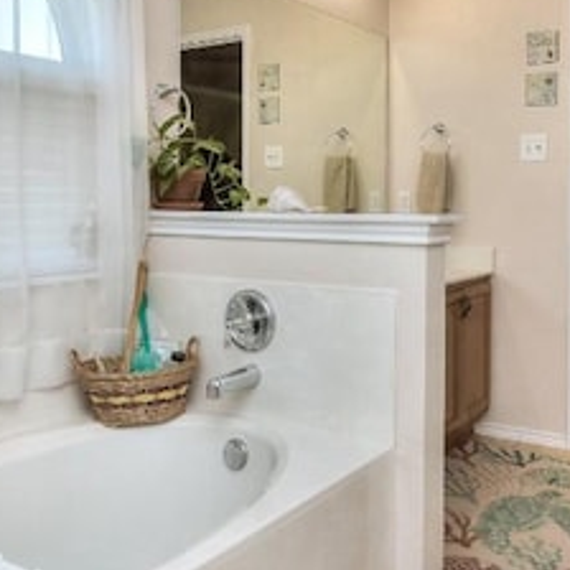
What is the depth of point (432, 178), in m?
3.398
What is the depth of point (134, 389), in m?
1.942
